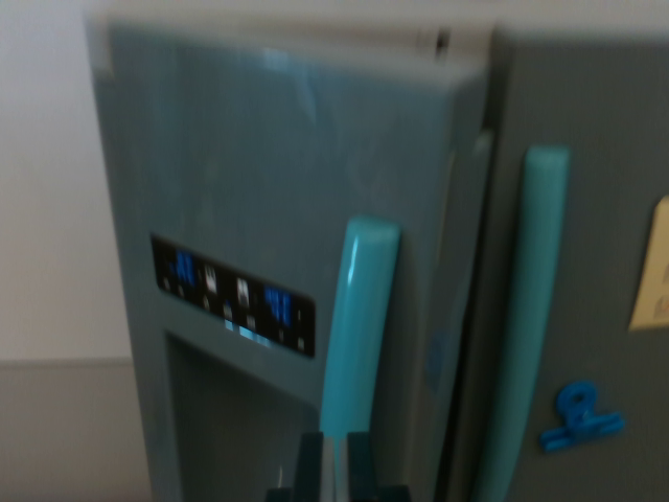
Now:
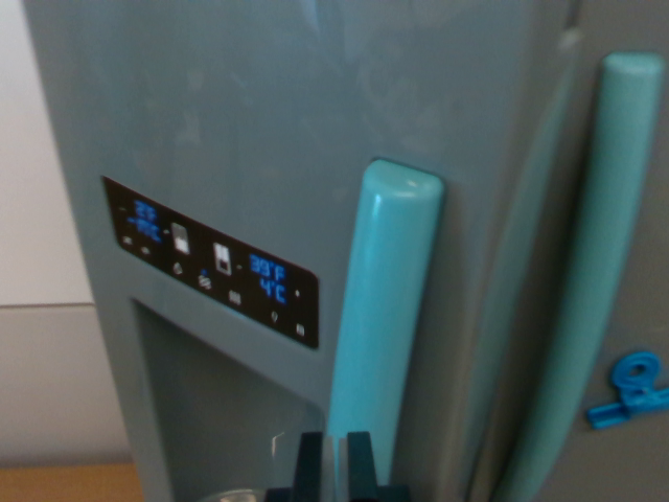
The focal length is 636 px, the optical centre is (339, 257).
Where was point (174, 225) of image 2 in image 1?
[206, 267]
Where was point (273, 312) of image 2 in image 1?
[280, 331]
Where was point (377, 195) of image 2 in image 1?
[356, 238]
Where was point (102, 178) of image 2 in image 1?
[151, 234]
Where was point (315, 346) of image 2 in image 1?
[312, 355]
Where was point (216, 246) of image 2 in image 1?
[239, 281]
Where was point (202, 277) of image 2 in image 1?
[225, 308]
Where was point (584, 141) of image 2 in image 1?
[515, 209]
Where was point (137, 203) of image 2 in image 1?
[178, 252]
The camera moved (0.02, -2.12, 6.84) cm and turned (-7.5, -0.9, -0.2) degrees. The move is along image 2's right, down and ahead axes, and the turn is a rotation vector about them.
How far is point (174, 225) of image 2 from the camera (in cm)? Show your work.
Match in image 1: (206, 267)
Lens distortion: small
Without the rotation = (206, 267) rotated by (7.5, 0.9, 0.2) degrees = (216, 183)
Parallax in x = 216 - 174 = 42 px
Pixels from centre = 216 - 339 = -123 px
Depth = (focal length · move right - pixels from centre · move ahead) / parallax = (636 · 0.02 - (-123) · 6.84) / 42 = (12.72 - (-841.32)) / 42 = 854.04 / 42 = 20.3 cm
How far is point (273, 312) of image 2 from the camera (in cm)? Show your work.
Match in image 1: (280, 331)
Lens distortion: small
Without the rotation = (280, 331) rotated by (7.5, 0.9, 0.2) degrees = (290, 247)
Parallax in y = 247 - 312 = -65 px
Pixels from centre = 247 - 257 = -10 px
Depth = (focal length · move down - pixels from centre · move ahead) / parallax = (636 · (-2.12) - (-10) · 6.84) / (-65) = (-1348.32 - (-68.4)) / (-65) = -1279.92 / (-65) = 19.7 cm
